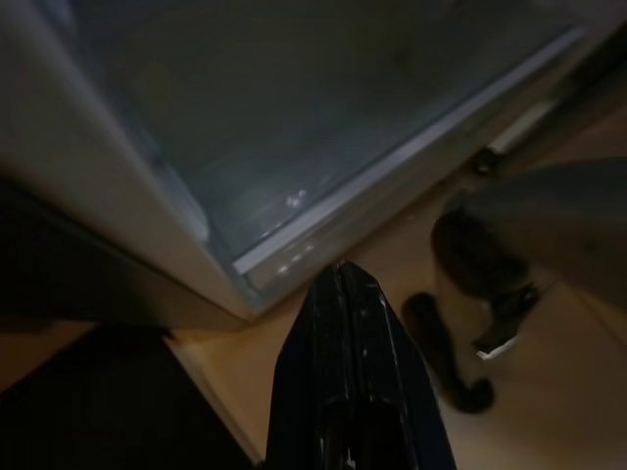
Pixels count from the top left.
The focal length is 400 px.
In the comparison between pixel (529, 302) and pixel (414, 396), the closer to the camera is pixel (414, 396).
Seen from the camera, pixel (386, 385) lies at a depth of 6.8 centimeters.
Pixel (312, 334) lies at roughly 7.7 centimeters from the camera.
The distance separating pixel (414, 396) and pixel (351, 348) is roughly 1.4 centimeters.
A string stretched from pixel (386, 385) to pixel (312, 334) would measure 1.7 centimeters.
